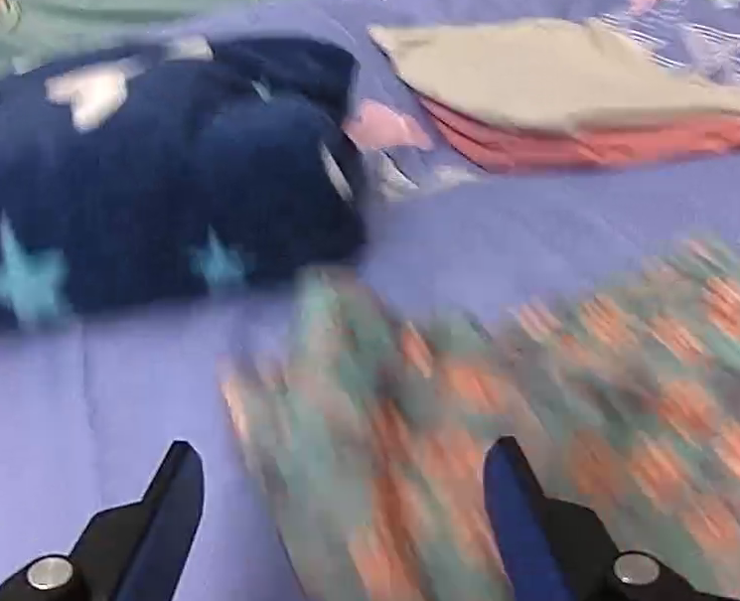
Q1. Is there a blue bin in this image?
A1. no

Q2. Depth to pixel column 445, row 335, please. (in millimeters) Leave out the unit.
A2. 208

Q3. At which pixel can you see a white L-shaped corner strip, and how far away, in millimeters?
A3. no white L-shaped corner strip in view

